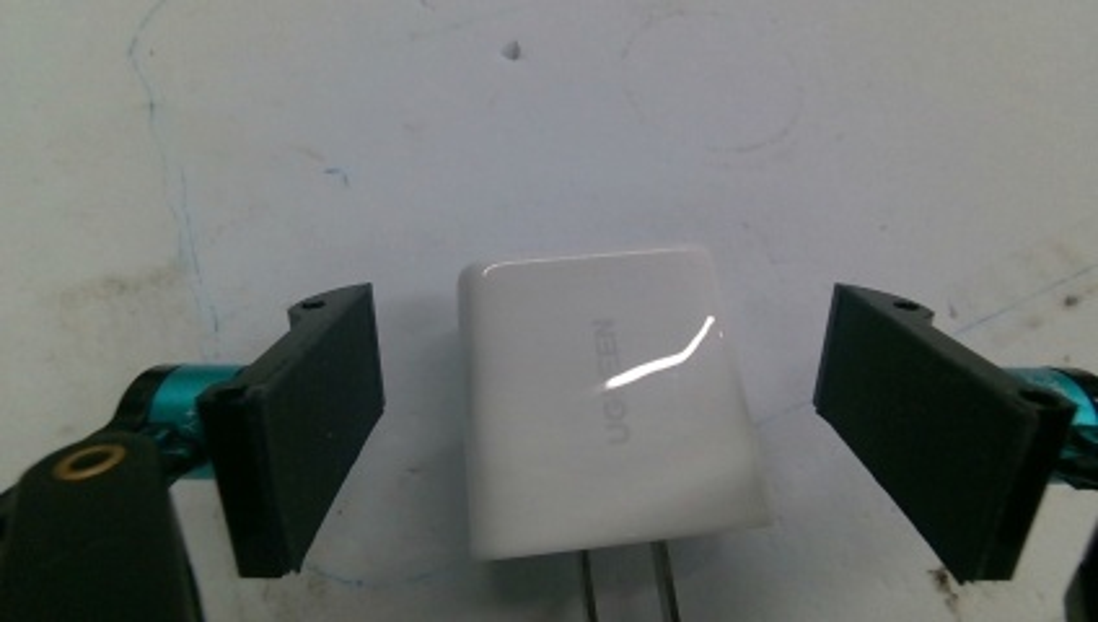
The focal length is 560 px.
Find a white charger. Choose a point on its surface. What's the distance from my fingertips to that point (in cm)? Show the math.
Where the fingertips would meet: at (600, 342), depth ≈ 11.2 cm
White charger: at (612, 447), depth ≈ 8.4 cm
Forward = object depth - fingertip depth = 8.4 - 11.2 = -2.8 cm
Right of the fingertips ≈ -0.1 cm
Down from the fingertips ≈ 1.4 cm
Total distance = √(forward² + right² + down²) = √((-2.8)² + (-0.1)² + 1.4²) = 3.1 cm
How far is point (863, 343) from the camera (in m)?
0.088
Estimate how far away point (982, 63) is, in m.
0.160
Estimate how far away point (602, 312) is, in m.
0.093
